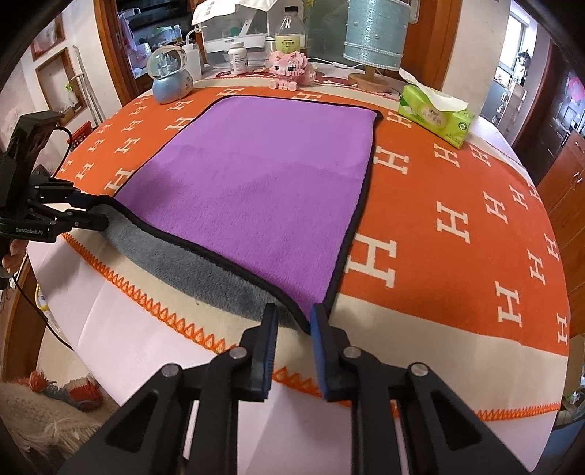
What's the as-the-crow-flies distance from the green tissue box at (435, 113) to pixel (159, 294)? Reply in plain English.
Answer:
roughly 44.7 cm
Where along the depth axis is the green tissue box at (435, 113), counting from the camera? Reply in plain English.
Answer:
I'd say 26.1 cm.
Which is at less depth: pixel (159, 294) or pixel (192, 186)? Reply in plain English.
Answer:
Pretty sure it's pixel (159, 294).
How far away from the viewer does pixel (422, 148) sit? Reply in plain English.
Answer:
It's 26.8 cm away.
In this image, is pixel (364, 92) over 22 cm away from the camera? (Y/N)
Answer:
Y
